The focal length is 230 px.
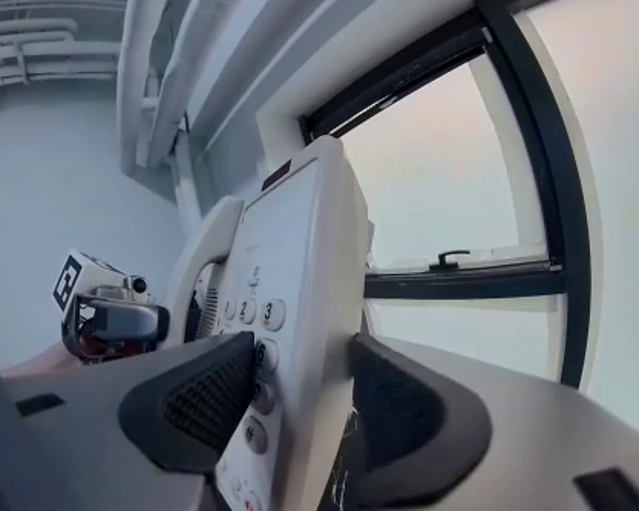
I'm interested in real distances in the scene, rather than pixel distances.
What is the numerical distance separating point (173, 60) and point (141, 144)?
906mm

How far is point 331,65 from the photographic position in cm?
65.8

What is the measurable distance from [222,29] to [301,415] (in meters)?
0.954

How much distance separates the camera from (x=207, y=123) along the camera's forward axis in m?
1.167

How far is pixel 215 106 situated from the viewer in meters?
1.033

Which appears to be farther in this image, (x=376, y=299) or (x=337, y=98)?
(x=376, y=299)

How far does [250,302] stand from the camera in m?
0.112

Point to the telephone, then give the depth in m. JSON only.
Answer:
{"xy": [298, 329], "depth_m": 0.090}

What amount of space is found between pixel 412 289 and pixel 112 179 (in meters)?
2.004

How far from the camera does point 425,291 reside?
899mm

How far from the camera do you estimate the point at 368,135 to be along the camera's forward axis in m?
0.911

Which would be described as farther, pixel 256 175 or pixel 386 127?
pixel 256 175

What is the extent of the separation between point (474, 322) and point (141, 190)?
212.9cm

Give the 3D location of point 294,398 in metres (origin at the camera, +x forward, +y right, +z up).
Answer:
(0.085, -0.009, -0.056)

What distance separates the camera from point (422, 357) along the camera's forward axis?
0.074m

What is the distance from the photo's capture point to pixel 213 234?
0.446 ft

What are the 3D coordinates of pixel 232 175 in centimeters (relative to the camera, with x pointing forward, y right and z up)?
(117.9, -48.3, 44.0)

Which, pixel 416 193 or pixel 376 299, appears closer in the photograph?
pixel 416 193
